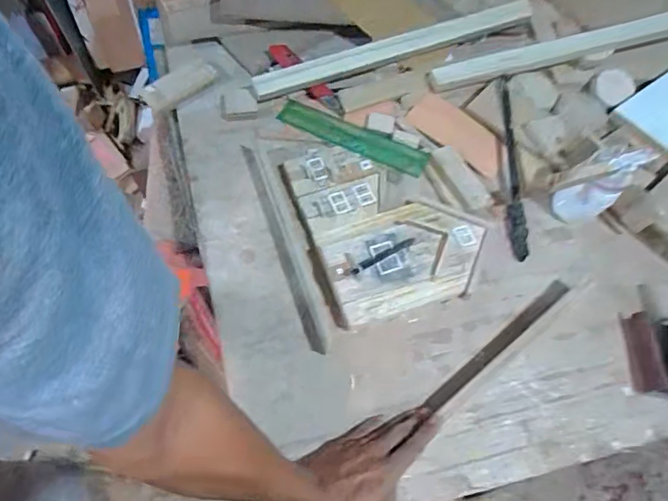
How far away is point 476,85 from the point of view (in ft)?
2.63

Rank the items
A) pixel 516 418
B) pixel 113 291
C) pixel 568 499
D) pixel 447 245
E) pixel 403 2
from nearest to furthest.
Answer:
pixel 113 291 → pixel 516 418 → pixel 447 245 → pixel 403 2 → pixel 568 499

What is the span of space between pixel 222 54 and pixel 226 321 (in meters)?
0.50

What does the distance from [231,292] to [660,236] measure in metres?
0.60

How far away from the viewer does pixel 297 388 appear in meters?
0.59

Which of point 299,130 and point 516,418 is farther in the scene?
point 299,130

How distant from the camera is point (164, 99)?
771 mm

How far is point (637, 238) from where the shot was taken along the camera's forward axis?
705 millimetres

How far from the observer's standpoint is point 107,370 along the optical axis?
224 millimetres

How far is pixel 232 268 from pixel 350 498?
0.32 meters

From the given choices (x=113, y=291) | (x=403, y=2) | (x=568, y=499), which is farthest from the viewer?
(x=568, y=499)

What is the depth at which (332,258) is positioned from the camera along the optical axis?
2.059 ft

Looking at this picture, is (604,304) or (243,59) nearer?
(604,304)

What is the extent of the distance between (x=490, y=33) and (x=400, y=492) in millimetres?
738

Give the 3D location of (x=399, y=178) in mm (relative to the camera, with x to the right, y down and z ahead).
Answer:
(96, -107, 711)

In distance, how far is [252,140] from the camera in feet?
2.45

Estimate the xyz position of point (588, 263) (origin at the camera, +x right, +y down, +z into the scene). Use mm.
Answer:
(359, 18, 702)

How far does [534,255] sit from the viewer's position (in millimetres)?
700

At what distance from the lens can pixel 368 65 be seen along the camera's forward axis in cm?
79.6

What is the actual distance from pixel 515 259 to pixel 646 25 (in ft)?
1.63

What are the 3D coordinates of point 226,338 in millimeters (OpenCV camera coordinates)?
(-143, 117, 607)

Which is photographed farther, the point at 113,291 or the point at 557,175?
the point at 557,175
